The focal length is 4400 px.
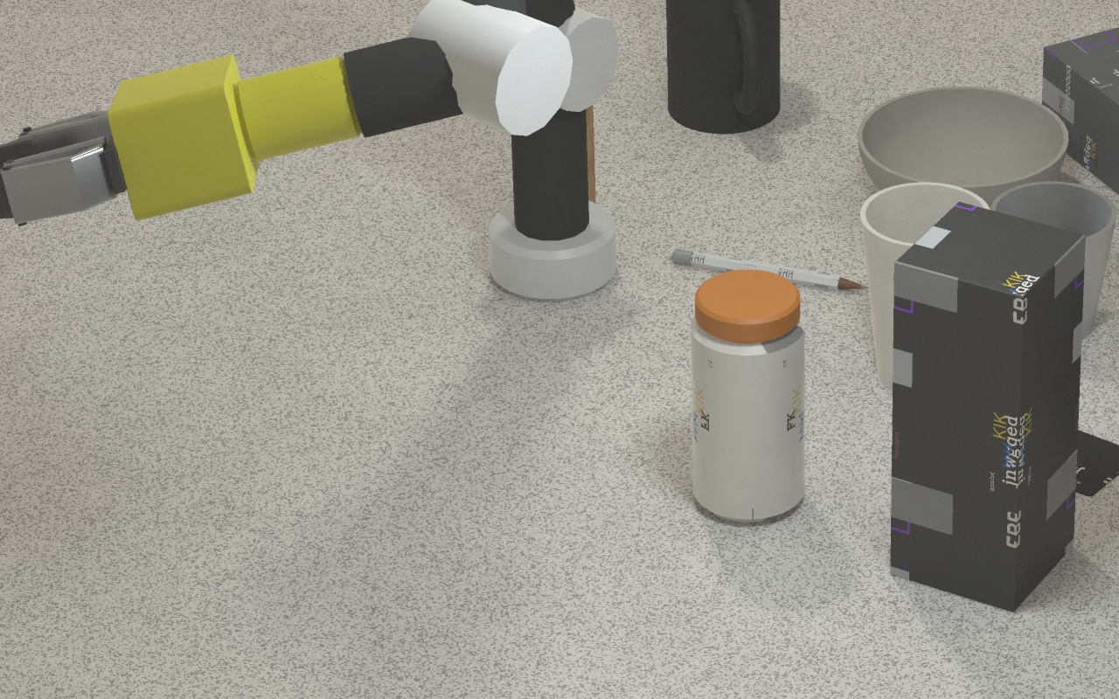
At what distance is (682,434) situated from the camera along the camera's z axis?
8.258 ft

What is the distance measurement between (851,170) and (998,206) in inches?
8.19

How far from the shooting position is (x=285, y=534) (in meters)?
2.441

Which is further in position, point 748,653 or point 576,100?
point 576,100

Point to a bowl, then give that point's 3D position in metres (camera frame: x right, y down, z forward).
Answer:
(962, 140), at (0.254, -0.132, 2.767)

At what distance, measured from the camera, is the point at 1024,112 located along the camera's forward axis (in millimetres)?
2750

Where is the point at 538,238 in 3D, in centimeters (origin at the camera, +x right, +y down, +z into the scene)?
(-1.3, -6.6, 264.2)

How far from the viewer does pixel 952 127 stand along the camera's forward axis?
276.8cm

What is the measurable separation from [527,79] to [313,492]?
14.22 inches

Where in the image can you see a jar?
(748, 396)

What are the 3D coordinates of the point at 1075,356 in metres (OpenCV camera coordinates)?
(0.274, 0.004, 2.338)

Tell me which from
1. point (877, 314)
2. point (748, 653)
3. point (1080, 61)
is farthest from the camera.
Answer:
point (1080, 61)

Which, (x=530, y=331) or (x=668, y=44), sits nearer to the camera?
(x=530, y=331)

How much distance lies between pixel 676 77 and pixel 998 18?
0.258 metres

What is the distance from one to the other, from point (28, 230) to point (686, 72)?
0.430 meters

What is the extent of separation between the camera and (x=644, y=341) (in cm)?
260.6

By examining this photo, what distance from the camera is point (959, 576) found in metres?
2.364

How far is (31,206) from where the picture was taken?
2.187 meters

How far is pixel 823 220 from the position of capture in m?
2.722
